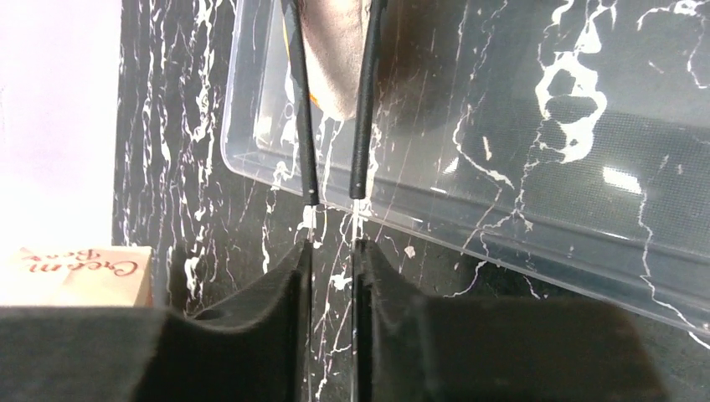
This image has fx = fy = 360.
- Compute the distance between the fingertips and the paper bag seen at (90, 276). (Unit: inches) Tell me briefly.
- I estimate 11.0 in.
